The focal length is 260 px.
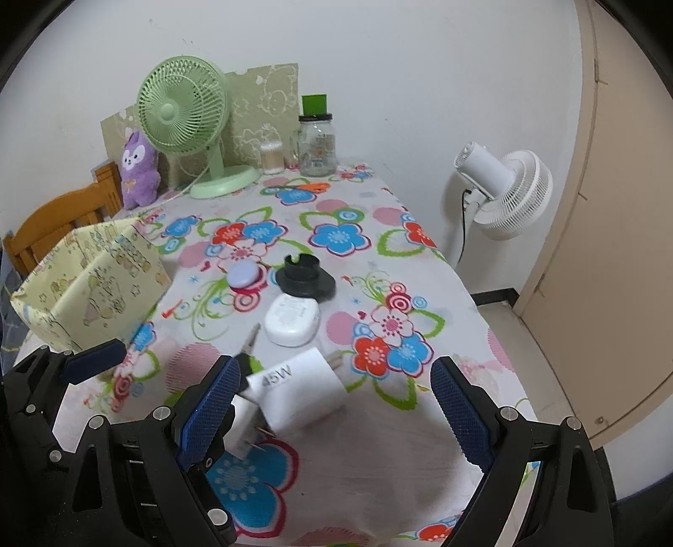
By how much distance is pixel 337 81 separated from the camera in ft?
1.62

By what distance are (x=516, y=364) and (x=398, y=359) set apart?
1.11 meters

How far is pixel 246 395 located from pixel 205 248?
0.24 meters

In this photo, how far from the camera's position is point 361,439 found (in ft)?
0.51

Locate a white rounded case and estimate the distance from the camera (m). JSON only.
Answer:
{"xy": [292, 320], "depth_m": 0.211}

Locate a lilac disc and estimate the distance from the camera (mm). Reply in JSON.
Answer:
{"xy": [243, 274], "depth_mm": 273}

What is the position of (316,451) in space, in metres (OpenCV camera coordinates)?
(-0.012, 0.110, 0.149)

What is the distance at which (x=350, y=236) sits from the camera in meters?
0.34

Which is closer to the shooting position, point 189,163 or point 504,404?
point 504,404

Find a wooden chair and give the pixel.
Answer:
(54, 223)

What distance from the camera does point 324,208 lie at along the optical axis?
40.6cm

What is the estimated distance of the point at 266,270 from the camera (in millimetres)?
289

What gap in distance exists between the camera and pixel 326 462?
143 millimetres

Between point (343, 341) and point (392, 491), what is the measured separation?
12.9 cm

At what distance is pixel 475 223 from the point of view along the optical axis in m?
0.64

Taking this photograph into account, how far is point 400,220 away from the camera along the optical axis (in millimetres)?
373

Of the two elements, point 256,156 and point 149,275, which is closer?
point 149,275

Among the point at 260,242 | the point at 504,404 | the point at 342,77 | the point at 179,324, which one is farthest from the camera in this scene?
the point at 342,77

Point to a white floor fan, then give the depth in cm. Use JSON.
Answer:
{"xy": [504, 194], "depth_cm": 53.3}

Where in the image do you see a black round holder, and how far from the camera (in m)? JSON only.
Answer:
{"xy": [304, 280], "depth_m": 0.247}

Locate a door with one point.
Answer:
(610, 253)

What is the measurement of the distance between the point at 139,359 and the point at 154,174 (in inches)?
20.85

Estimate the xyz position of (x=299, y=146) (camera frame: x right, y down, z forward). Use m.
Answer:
(-0.075, -0.304, 0.494)
